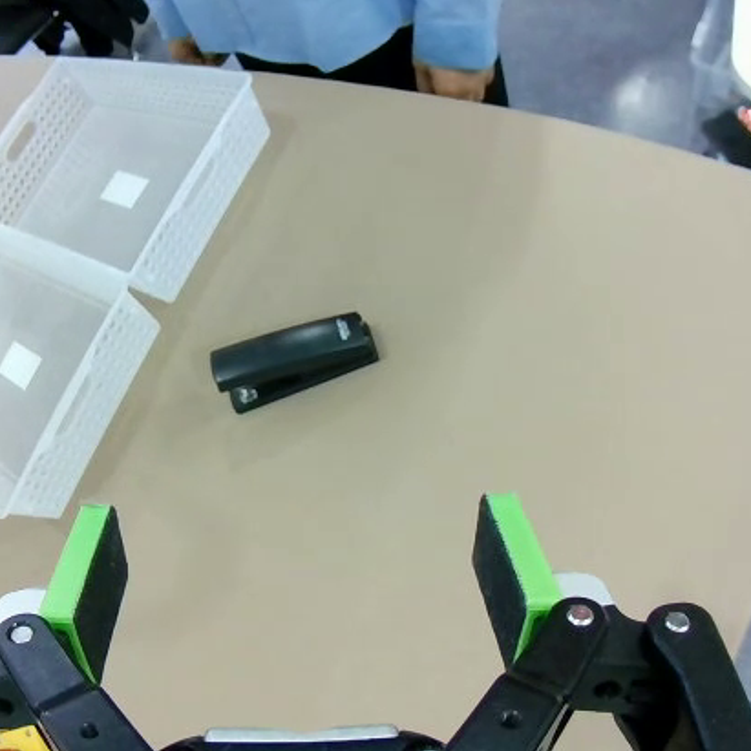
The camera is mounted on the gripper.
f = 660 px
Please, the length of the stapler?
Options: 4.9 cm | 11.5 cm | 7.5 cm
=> 11.5 cm
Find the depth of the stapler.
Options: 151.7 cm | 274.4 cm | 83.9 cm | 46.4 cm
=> 46.4 cm
